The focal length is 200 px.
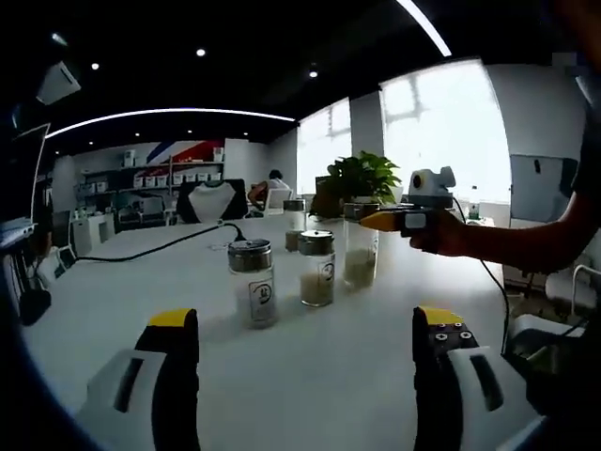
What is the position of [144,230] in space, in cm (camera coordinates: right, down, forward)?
(-79.7, 2.8, 72.5)

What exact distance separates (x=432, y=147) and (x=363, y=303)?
2.476m

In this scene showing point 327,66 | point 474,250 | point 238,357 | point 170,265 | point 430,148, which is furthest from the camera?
point 327,66

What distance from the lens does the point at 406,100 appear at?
206.8cm

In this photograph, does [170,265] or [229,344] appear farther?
[170,265]

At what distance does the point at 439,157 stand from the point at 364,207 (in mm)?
2337

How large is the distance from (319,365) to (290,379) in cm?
2.7

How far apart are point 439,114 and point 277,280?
2.638m

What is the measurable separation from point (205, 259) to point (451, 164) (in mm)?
2465

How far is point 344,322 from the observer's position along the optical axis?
0.192 meters

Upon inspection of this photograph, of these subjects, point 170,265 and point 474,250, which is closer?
point 474,250

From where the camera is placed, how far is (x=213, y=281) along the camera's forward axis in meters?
0.289

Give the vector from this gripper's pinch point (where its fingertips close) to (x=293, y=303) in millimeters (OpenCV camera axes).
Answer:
(-15, 49, 113)

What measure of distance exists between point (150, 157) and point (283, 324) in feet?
18.211

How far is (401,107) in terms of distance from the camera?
7.102 ft

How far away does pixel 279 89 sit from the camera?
9.871 feet

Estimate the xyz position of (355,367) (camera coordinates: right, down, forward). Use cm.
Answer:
(3.9, 11.5, 12.5)

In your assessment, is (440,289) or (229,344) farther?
(440,289)

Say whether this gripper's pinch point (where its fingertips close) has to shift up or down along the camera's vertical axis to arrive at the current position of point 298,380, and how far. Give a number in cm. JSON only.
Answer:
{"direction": "down", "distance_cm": 6.6}

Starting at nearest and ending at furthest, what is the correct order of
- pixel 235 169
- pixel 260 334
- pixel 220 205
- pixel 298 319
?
pixel 260 334
pixel 298 319
pixel 220 205
pixel 235 169

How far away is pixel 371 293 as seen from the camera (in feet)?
0.831

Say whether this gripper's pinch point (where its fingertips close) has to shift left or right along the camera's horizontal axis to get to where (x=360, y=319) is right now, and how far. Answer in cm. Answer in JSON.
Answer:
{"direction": "right", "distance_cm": 6.1}

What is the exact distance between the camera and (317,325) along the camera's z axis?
18.9 cm

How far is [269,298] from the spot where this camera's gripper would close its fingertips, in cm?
7.0

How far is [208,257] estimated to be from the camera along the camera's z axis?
404mm

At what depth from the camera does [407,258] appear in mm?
392

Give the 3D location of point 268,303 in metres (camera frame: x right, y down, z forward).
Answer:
(-0.038, 0.076, 0.181)
